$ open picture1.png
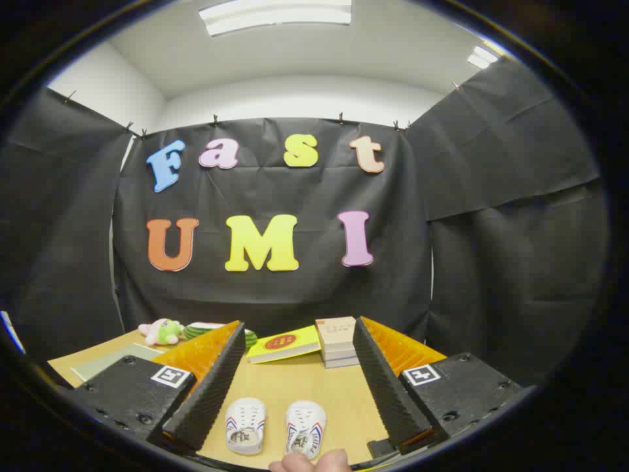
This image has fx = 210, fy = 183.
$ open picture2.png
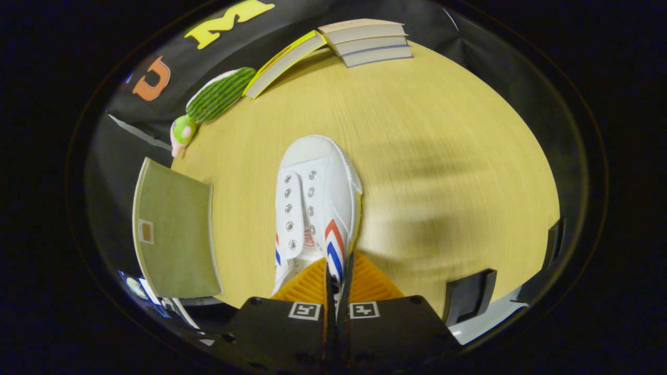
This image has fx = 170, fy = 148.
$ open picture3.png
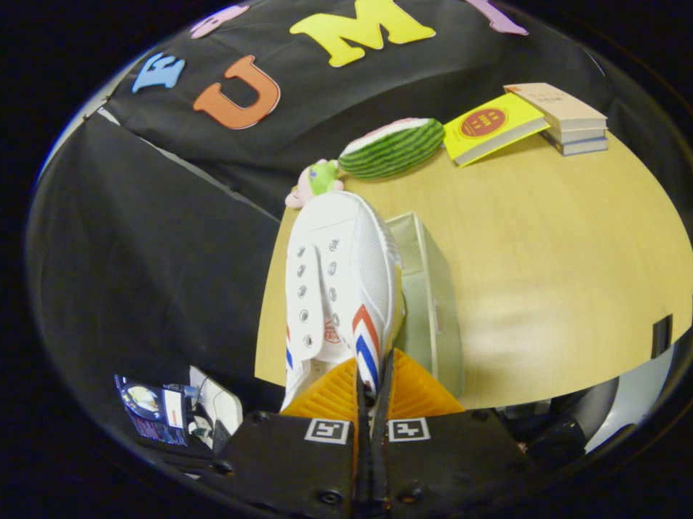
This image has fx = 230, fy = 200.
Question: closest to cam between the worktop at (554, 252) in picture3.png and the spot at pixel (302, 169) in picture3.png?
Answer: the worktop at (554, 252) in picture3.png

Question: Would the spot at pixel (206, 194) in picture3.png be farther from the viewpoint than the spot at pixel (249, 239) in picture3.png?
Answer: nope

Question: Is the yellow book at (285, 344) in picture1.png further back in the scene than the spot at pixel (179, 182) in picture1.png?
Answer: nope

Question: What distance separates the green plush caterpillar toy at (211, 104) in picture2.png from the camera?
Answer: 13.5 inches

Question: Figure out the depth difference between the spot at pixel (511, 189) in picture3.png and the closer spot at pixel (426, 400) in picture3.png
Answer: 11.5 inches

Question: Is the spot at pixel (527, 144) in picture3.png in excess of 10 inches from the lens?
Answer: yep

